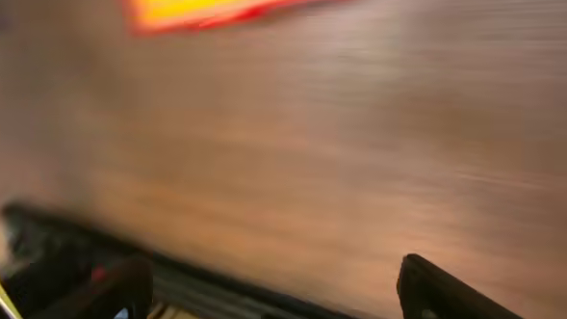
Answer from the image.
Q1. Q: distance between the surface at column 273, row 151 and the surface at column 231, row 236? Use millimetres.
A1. 113 mm

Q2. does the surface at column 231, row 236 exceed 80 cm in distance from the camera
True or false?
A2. false

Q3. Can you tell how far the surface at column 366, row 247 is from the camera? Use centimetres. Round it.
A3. 25 cm

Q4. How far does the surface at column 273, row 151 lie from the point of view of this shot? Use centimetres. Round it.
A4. 26 cm

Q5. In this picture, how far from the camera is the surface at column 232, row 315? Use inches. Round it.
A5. 14 in

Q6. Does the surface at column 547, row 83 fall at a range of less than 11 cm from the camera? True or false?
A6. false

